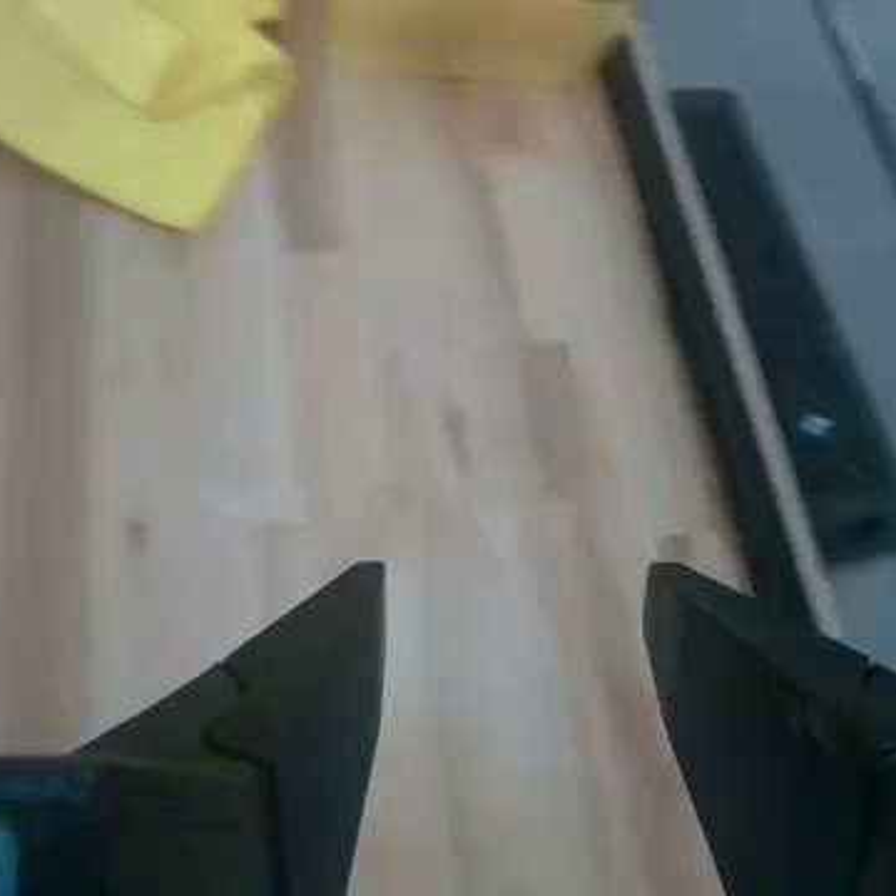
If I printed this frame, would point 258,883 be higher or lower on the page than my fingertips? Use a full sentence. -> Point 258,883 is lower in the frame.
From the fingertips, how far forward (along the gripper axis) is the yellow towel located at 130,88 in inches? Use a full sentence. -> To be level with the yellow towel located at 130,88, the gripper must still advance 14.9 inches.
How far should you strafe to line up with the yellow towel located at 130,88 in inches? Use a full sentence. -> The arm's lateral step to align the jaws with the yellow towel located at 130,88 is 7.1 inches to the left.
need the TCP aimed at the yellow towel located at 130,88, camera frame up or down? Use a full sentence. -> In the wrist camera image, pointing straight at the yellow towel located at 130,88 requires the gripper to move up.
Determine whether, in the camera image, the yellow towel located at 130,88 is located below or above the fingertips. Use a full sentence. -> The yellow towel located at 130,88 appears above the fingertips in the camera image.
